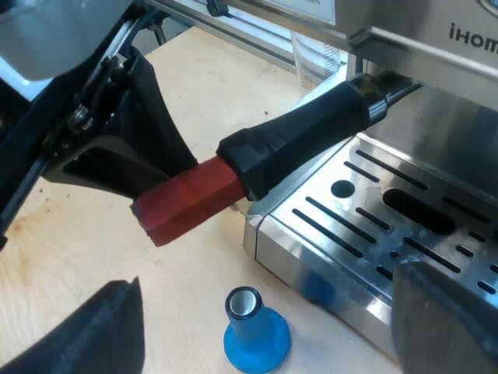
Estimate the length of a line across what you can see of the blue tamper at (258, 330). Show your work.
True span ~ 4.9 cm
Opposite edges: (225, 330), (289, 330)
Span in the image = 289 - 225 = 64 px
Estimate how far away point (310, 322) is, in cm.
36.9
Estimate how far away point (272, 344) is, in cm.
34.4
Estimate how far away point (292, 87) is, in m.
0.56
